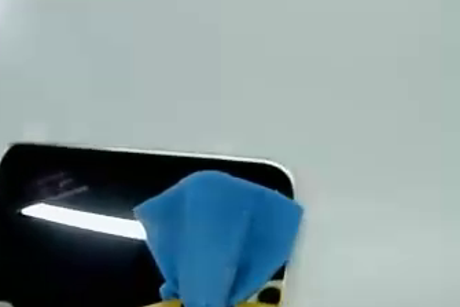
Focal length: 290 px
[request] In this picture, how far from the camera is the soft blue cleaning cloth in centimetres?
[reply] The soft blue cleaning cloth sits about 10.7cm away.
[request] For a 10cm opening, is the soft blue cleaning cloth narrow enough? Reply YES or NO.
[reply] YES.
